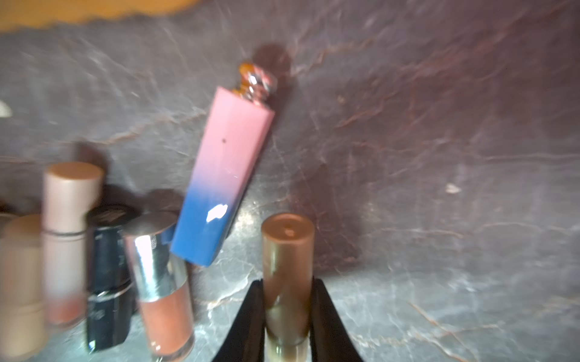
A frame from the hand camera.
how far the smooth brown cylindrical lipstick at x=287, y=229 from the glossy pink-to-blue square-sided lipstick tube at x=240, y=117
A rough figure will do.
0.04 metres

